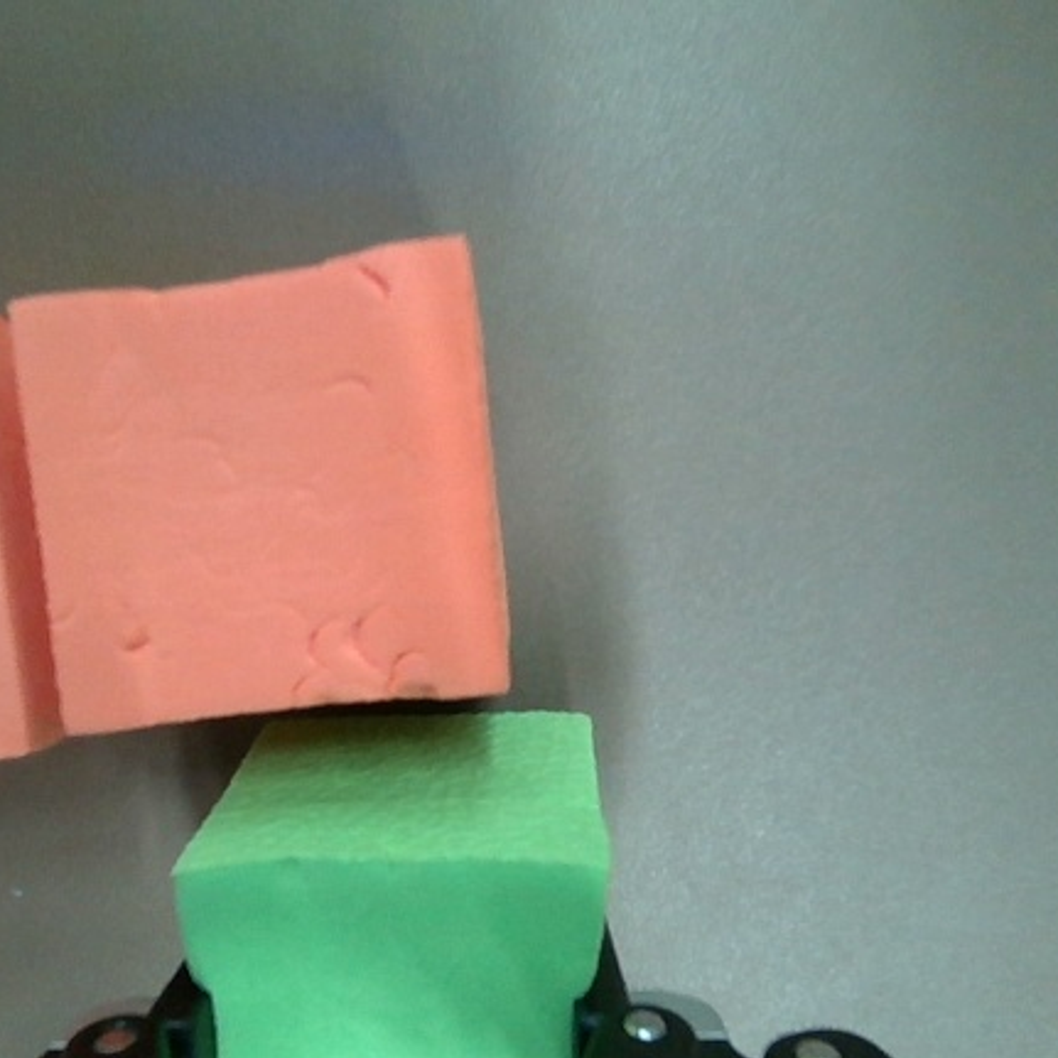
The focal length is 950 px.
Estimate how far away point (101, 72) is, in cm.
18.0
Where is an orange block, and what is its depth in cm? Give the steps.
Position in the image: (261, 465)
Endpoints: (39, 520), (489, 463)
Apparent size = √((489 − 39)² + (520 − 463)²) = 454 px
Physical size ≈ 6.0 cm
Distance = focal length × physical size / apparent size = 950 × 6.0 / 454 = 12.6 cm
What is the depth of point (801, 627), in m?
0.184
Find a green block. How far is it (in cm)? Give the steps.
Position in the image: (393, 884)
Endpoints: (185, 945), (597, 945)
Apparent size = 597 − 185 = 412 px
Physical size ≈ 5.1 cm
Distance = focal length × physical size / apparent size = 950 × 5.1 / 412 = 11.8 cm
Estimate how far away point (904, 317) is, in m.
0.178
